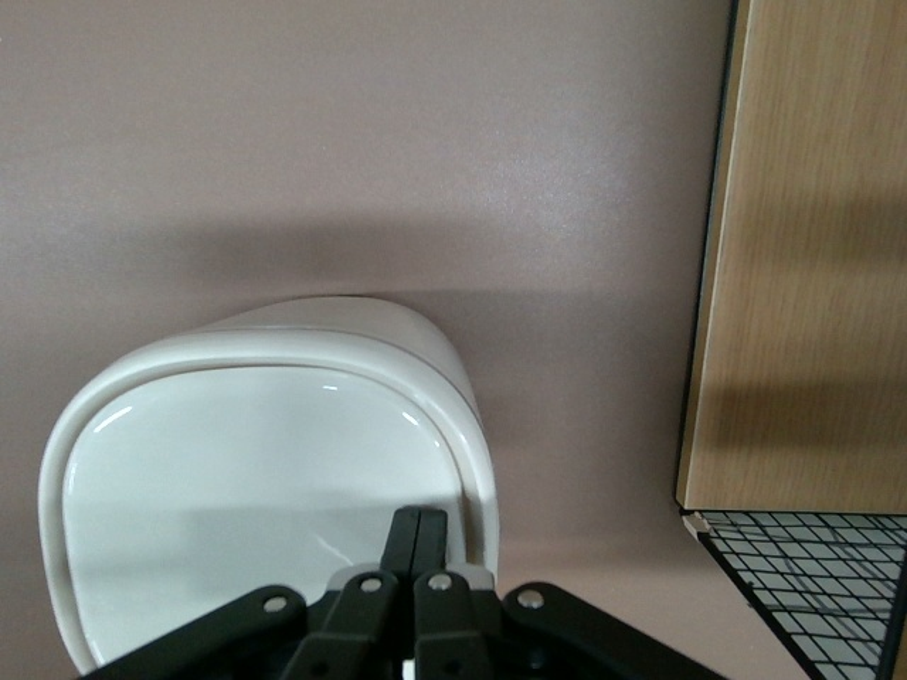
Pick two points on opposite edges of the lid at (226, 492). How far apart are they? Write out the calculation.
Physical size: about 11.0 cm
Opposite edges: (64, 539), (444, 430)
Size in the image = sqrt((444 - 64)^2 + (539 - 430)^2) = 395 px
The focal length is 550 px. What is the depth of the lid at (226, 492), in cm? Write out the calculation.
Distance from the camera = focal length * physical size / size in the image = 550 * 11.0 / 395 = 15.3 cm
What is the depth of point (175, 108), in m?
0.26
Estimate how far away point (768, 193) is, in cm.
25.3
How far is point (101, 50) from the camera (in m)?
0.25
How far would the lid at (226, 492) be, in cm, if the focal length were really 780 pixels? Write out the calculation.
Distance from the camera = focal length * physical size / size in the image = 780 * 11.0 / 395 = 21.7 cm
